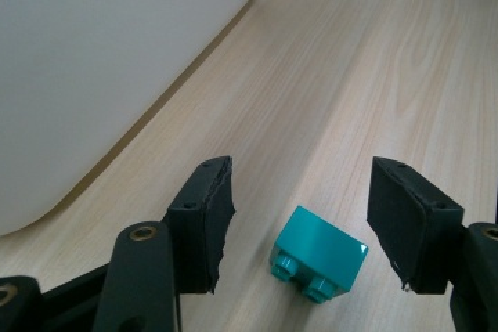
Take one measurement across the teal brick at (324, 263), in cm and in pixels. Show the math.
Actual span: about 3.1 cm
Edges: (278, 235), (353, 280)
Apparent span = sqrt((353 - 278)^2 + (280 - 235)^2) = 87 px
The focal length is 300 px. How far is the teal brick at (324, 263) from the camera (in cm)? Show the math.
Distance = focal length * actual span / apparent span = 300 * 3.1 / 87 = 10.7 cm
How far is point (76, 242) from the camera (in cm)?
13.5
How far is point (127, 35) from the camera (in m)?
0.122
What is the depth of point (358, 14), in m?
0.239
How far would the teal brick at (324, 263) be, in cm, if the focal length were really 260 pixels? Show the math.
Distance = focal length * actual span / apparent span = 260 * 3.1 / 87 = 9.3 cm
